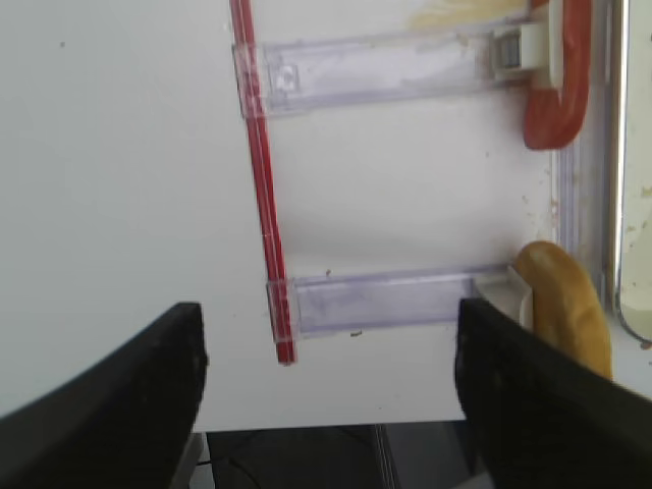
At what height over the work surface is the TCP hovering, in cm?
roughly 16.9 cm
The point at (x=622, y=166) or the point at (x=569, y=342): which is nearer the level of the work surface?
the point at (x=622, y=166)
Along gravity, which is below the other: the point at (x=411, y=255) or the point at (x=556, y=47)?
the point at (x=411, y=255)
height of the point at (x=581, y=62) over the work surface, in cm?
roughly 4.8 cm
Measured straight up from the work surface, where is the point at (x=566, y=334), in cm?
roughly 8.4 cm
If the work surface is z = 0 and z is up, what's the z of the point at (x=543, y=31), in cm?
roughly 4.4 cm
